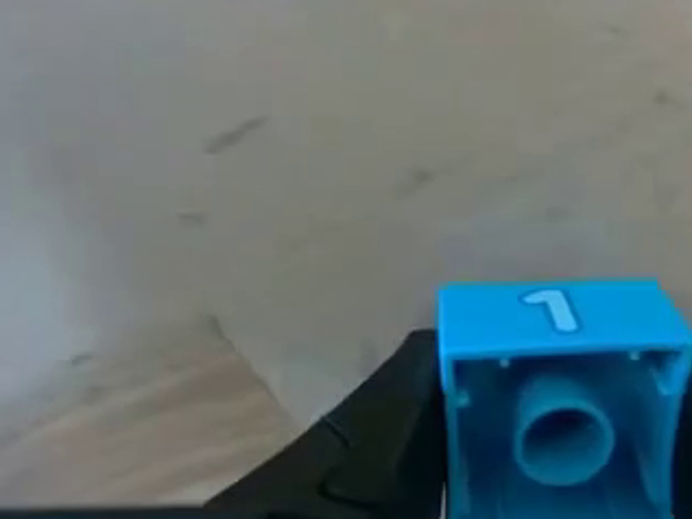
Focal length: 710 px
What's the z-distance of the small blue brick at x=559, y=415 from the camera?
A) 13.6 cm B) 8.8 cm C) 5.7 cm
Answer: B
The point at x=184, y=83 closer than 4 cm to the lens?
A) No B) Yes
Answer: A
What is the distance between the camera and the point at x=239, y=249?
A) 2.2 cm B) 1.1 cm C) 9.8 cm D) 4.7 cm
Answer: C
